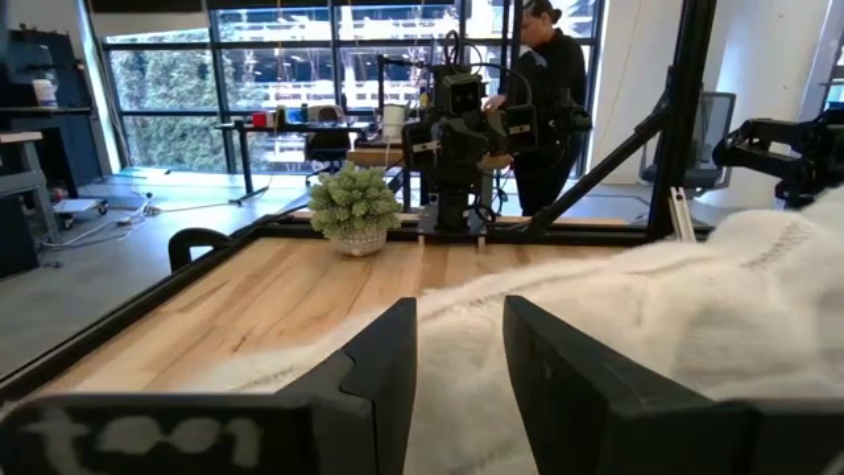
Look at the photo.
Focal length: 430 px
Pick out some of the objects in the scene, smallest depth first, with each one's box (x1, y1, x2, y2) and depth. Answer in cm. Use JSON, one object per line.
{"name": "green potted plant", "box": [309, 164, 401, 256], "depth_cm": 65.1}
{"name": "black office chair", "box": [305, 106, 352, 186], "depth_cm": 350.0}

